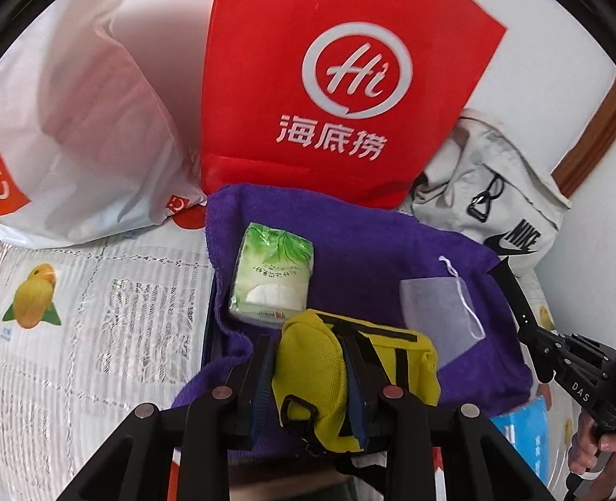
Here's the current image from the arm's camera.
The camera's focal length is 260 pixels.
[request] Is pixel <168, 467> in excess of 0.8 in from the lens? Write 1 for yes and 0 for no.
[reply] 1
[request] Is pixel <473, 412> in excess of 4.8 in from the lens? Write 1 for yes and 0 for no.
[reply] 0
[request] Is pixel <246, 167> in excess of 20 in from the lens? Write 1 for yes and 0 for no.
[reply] 0
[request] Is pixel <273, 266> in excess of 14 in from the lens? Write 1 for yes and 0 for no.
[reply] 0
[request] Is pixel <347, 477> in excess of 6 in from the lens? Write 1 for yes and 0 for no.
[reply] 0
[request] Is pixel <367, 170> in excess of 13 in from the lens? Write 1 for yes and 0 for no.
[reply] 0
